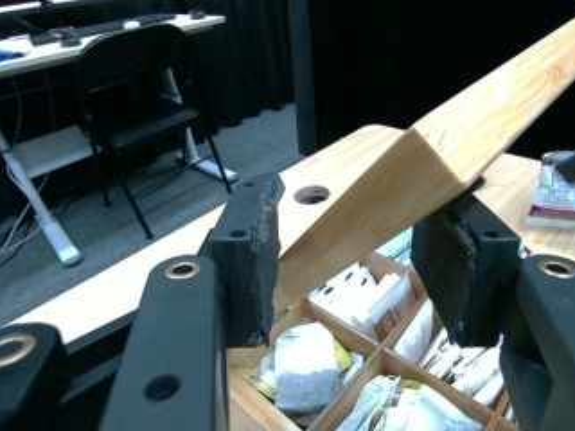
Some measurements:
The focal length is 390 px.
Find the depth of the spot at pixel <40, 164>. I'd estimate 1755 millimeters.
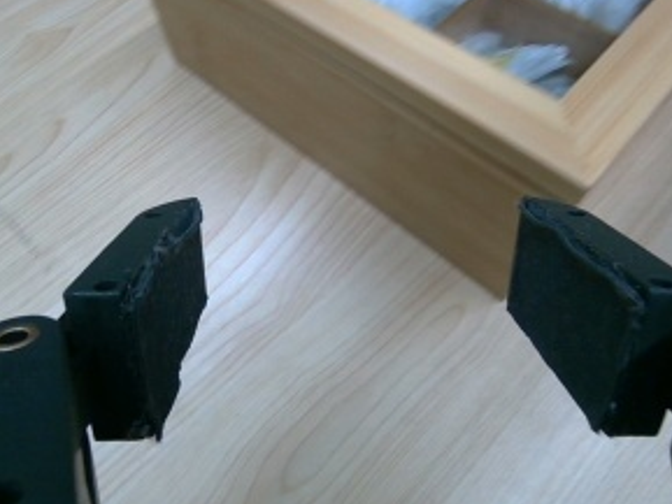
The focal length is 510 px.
Find the depth of the spot at pixel <8, 314>. I'd estimate 225 millimeters.
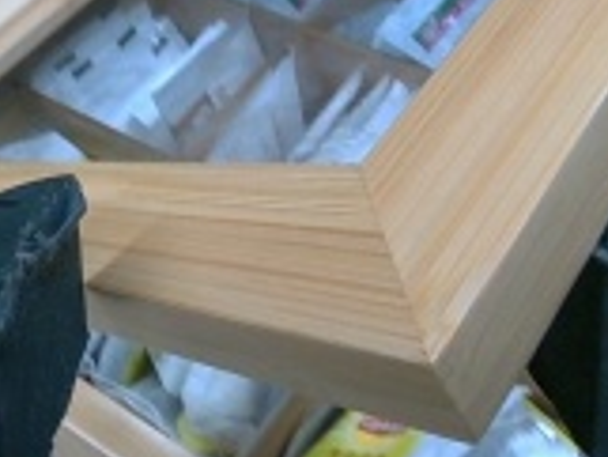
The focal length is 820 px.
Find the depth of the spot at pixel <254, 432>. I'd estimate 202 millimeters.
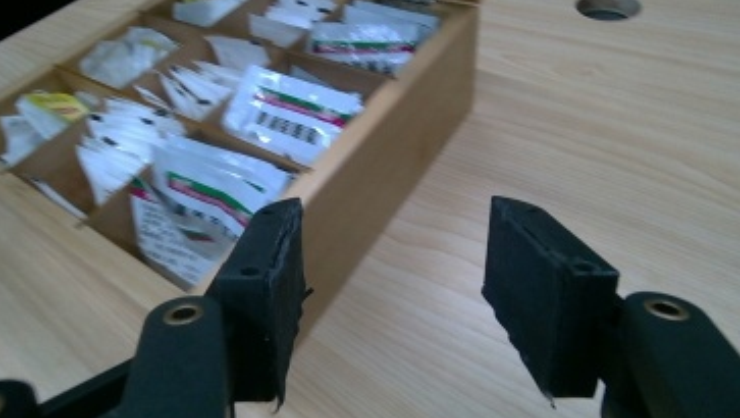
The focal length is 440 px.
Find the depth of the spot at pixel <661, 33>. I'd estimate 335 millimeters.
